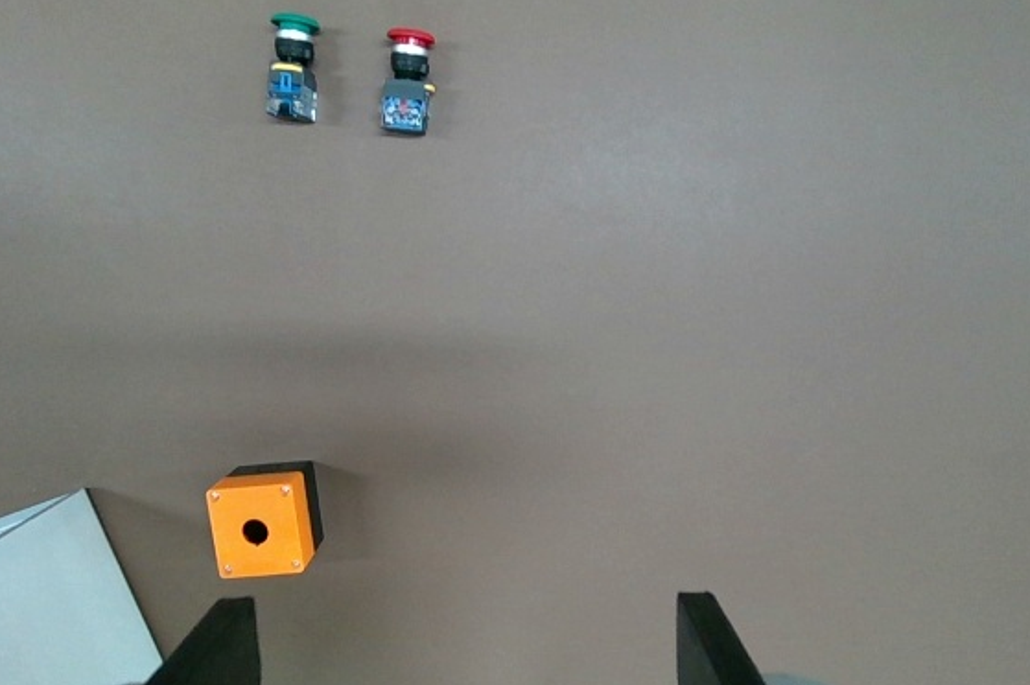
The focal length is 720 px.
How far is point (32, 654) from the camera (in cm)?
52.0
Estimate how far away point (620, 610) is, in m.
0.660
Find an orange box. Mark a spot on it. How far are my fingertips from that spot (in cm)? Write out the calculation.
Where the fingertips would meet: at (467, 604), depth ~ 16.4 cm
Orange box: at (262, 509), depth ~ 58.1 cm
Ahead = object depth - fingertip depth = 58.1 - 16.4 = 41.7 cm
Right of the fingertips ~ -19.5 cm
Down from the fingertips ~ 7.4 cm
Straight-line distance = sqrt(ahead**2 + right**2 + down**2) = sqrt(41.7**2 + (-19.5)**2 + 7.4**2) = 46.6 cm
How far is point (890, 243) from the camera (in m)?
0.606
